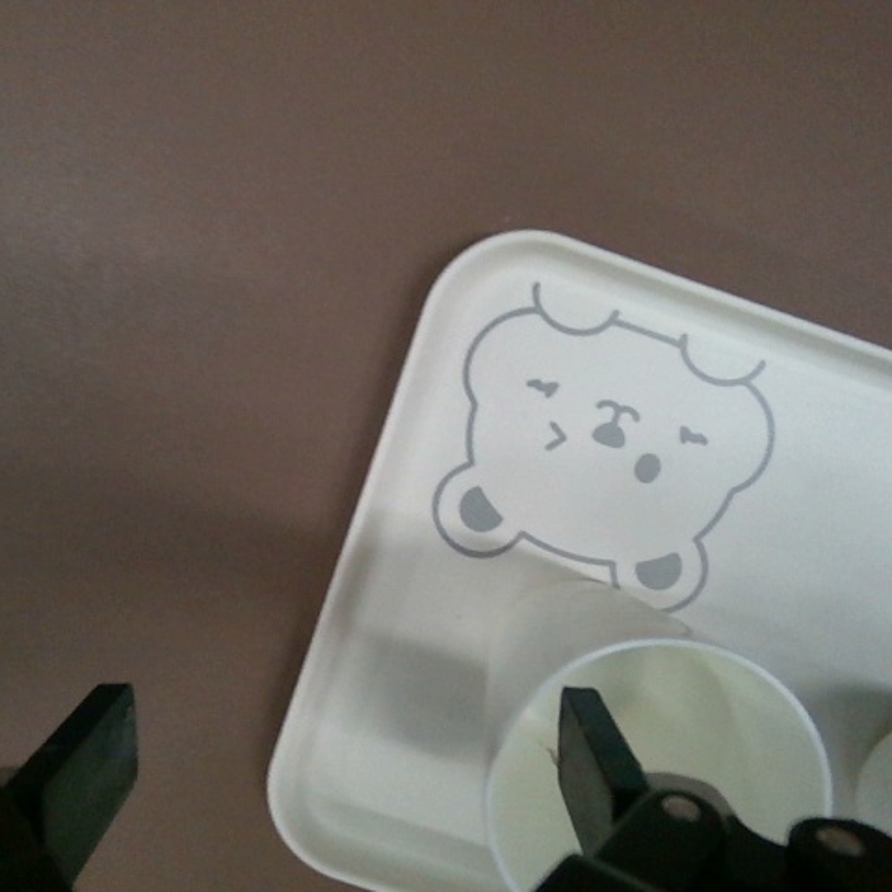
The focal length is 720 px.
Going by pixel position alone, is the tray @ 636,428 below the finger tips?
No.
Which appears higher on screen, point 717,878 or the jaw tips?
The jaw tips.
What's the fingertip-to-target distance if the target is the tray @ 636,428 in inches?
5 inches.
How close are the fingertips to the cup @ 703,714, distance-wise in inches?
5 inches.
